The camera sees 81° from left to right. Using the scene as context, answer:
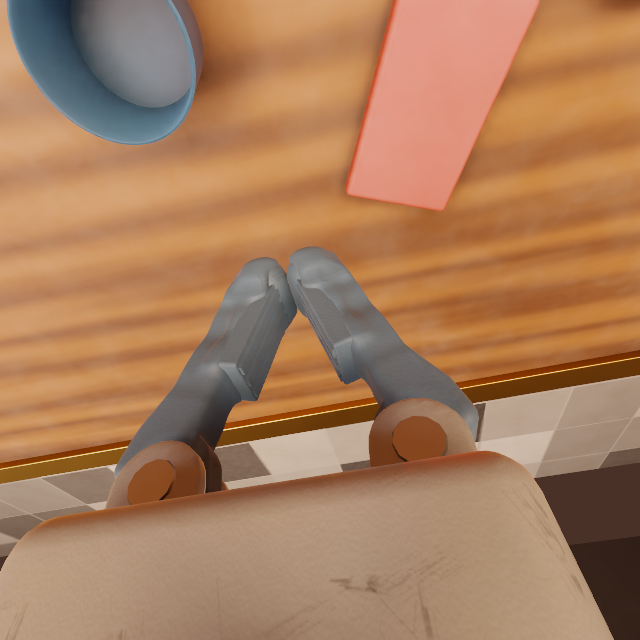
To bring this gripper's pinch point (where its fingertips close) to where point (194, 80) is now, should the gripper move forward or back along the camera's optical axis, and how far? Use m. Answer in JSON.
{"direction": "forward", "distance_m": 0.061}

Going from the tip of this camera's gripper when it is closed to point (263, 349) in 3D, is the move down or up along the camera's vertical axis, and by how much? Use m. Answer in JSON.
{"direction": "down", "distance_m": 0.022}

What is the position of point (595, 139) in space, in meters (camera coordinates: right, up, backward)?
(0.200, 0.131, -0.270)

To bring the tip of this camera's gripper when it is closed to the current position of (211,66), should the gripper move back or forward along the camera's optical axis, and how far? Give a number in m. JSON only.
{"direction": "forward", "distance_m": 0.104}

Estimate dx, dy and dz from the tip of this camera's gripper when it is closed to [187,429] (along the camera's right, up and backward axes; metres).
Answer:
(-0.019, -0.037, 0.042)

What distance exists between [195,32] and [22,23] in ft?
0.250

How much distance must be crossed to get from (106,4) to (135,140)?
0.234 feet

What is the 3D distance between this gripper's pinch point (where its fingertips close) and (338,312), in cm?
3.4

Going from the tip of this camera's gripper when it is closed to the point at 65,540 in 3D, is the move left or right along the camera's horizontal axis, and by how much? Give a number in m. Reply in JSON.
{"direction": "left", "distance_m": 0.025}

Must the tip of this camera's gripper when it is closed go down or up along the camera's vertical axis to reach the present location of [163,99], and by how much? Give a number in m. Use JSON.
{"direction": "up", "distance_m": 0.122}

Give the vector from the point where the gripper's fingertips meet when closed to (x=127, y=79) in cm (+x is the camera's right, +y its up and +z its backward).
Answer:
(-10.5, 12.9, -9.8)

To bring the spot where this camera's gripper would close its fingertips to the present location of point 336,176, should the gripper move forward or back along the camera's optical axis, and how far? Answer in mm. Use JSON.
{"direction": "forward", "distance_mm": 155}

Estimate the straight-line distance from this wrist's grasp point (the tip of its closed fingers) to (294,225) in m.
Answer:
0.191

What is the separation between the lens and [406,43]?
213mm

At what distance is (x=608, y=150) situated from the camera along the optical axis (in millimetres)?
276

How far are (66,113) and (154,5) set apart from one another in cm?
7.5

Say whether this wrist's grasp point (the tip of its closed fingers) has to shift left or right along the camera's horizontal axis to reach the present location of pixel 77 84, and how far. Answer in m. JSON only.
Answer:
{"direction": "left", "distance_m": 0.123}

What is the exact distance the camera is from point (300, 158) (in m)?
0.266

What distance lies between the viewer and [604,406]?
236.1cm

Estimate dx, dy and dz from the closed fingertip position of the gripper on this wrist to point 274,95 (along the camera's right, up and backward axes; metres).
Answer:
(-0.020, 0.130, -0.116)
